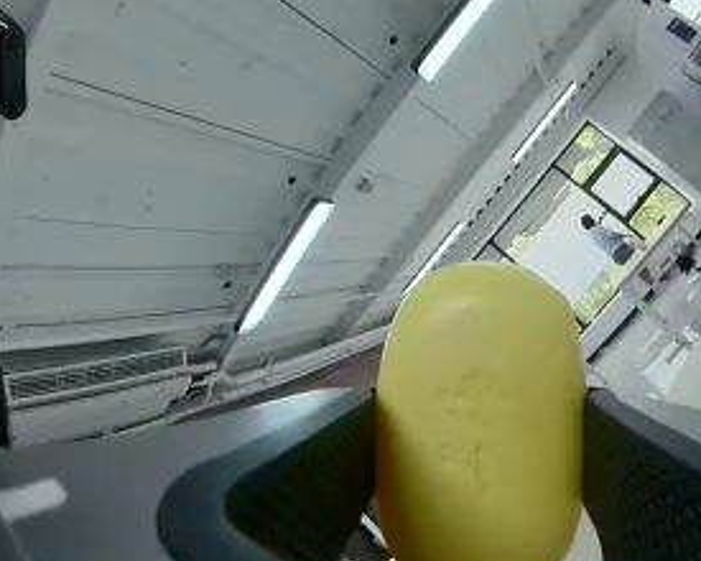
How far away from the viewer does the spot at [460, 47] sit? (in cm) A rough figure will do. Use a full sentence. In camera coordinates, the spot at [460, 47] has a depth of 265 centimeters.
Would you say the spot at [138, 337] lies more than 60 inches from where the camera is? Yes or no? Yes.
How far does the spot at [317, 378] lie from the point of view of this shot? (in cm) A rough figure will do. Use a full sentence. The depth of the spot at [317, 378] is 491 centimeters.
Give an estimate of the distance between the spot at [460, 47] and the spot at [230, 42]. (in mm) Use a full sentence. The distance of the spot at [460, 47] from the spot at [230, 42] is about 1850 millimeters.
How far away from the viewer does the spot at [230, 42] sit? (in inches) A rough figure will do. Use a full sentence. From the lens, the spot at [230, 42] is about 69 inches away.
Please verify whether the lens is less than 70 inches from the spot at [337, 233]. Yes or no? No.
